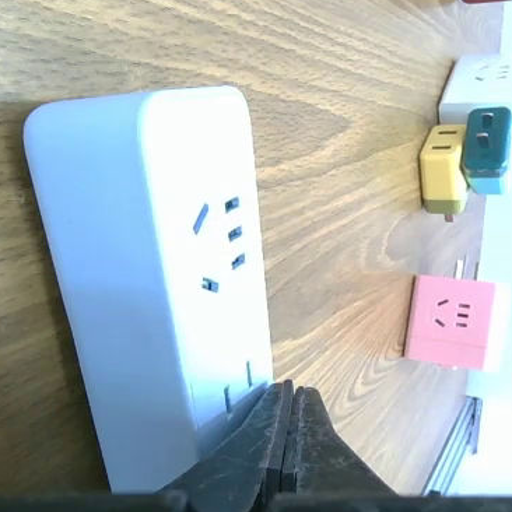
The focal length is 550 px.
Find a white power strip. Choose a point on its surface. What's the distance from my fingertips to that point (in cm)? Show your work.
Where the fingertips would meet: at (291, 395), depth ≈ 14.9 cm
White power strip: at (146, 174), depth ≈ 8.7 cm
Forward = object depth - fingertip depth = 8.7 - 14.9 = -6.2 cm
Right of the fingertips ≈ -2.1 cm
Down from the fingertips ≈ -4.2 cm
Distance = √(forward² + right² + down²) = √((-6.2)² + (-2.1)² + (-4.2)²) = 7.8 cm
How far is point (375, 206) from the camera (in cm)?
28.6
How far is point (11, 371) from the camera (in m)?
0.107
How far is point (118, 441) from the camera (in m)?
0.117
